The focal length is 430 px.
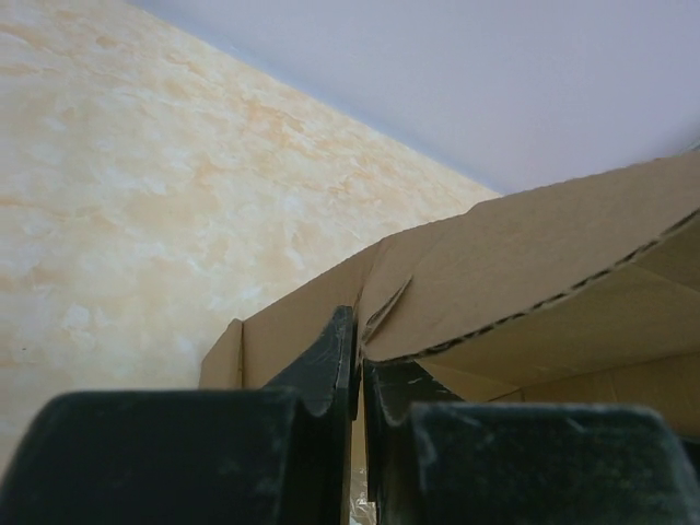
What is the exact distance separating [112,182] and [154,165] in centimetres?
4.2

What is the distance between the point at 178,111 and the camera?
0.409 metres

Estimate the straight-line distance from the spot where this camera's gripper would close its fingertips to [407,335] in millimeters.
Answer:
41

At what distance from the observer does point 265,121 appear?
0.481 m

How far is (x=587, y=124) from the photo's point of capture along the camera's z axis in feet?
2.314

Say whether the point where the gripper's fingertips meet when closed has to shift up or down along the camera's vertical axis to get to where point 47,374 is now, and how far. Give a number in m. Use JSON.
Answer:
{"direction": "down", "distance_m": 0.041}

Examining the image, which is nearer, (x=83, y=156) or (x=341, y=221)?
(x=83, y=156)

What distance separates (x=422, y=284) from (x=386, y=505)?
6.8 centimetres

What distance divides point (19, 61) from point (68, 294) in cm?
21.3

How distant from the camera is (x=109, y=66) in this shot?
0.389 metres

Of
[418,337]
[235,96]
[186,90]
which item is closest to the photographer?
[418,337]

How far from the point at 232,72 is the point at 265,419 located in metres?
0.540

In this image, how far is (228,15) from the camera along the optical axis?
0.498 meters

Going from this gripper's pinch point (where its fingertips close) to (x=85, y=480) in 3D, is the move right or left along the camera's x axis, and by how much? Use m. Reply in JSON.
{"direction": "left", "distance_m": 0.020}

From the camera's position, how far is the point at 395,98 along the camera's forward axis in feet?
2.030

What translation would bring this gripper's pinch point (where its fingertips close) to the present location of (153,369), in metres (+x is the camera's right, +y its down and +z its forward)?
(-0.126, 0.046, 0.114)

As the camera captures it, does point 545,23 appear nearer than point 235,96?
No

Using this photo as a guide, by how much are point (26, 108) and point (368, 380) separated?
0.362m

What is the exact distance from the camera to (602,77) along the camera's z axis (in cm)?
63.7

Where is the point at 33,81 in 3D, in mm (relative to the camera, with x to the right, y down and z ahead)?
(-253, -142, 331)

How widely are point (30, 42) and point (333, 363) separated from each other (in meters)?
0.421

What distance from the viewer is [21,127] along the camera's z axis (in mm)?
303

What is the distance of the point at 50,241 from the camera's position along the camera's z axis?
0.886ft

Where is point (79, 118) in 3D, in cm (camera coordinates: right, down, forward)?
(-22.0, -11.5, 33.6)

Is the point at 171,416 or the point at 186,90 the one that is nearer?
the point at 171,416

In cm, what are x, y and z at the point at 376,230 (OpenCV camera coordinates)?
(2.4, -3.8, 48.8)

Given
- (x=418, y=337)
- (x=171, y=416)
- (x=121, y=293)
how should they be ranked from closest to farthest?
(x=171, y=416)
(x=418, y=337)
(x=121, y=293)
